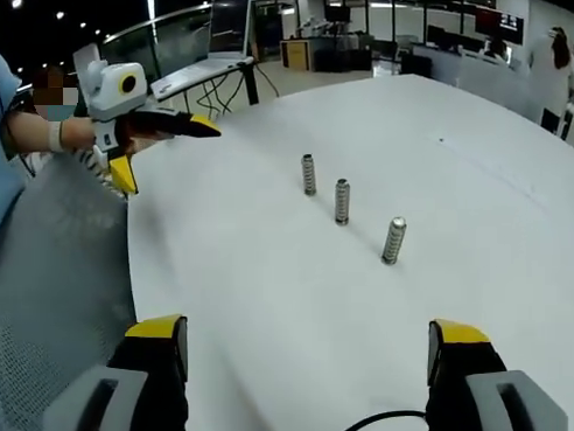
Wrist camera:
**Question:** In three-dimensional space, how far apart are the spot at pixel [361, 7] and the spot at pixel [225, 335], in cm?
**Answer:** 647.2 centimeters.

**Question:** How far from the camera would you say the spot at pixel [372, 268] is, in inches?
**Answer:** 9.4 inches.

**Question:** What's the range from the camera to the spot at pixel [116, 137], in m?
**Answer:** 0.245 meters.

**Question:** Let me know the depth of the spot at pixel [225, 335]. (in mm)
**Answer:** 205 millimeters.

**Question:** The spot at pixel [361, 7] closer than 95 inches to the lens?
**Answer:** No.

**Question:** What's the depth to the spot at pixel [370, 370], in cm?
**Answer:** 16.4 centimeters.

